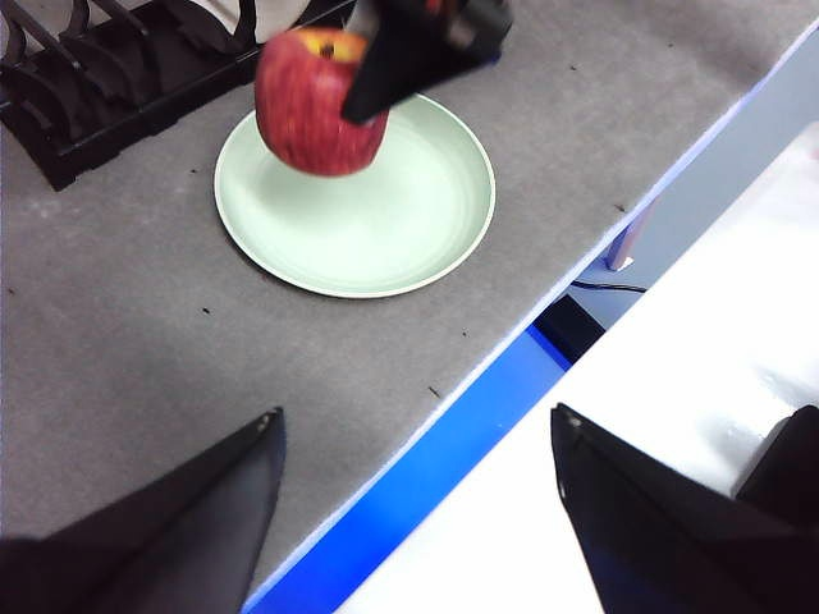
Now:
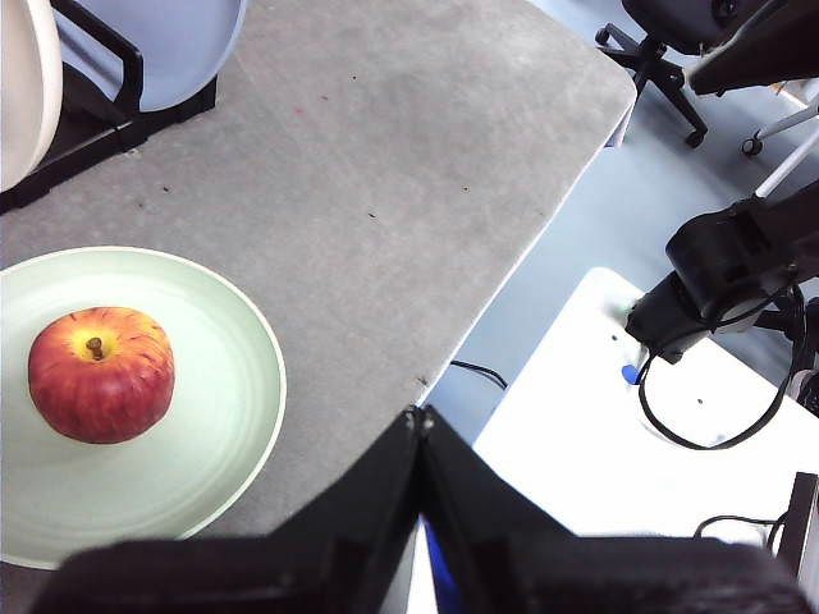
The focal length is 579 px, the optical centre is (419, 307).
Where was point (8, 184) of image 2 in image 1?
[284, 29]
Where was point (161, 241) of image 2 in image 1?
hidden
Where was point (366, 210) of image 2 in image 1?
[568, 64]
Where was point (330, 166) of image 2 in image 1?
[535, 28]
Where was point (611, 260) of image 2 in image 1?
out of view
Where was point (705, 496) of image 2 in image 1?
out of view
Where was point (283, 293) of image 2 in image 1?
[491, 130]
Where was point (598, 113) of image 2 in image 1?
out of view
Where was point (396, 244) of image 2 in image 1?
[597, 94]
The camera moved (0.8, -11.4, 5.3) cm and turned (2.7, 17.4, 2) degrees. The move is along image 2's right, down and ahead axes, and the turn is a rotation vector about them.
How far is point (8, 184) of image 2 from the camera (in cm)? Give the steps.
Same point in image 1: (284, 29)
Lens distortion: small
With the camera's turn undone = (284, 29) rotated by (-2.7, -17.4, -2) degrees = (73, 37)
Shift in y = 37 - 184 = -147 px
Pixels from centre = 37 - 307 = -270 px
Depth = (focal length · move down - pixels from centre · move ahead) / shift = (579 · (-11.4) - (-270) · 5.3) / (-147) = (-6600.6 - (-1431)) / (-147) = -5169.6 / (-147) = 35.2 cm
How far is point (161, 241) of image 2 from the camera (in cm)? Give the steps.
Same point in image 1: hidden, so can't triangulate
Estimated depth ≈ 42.4 cm
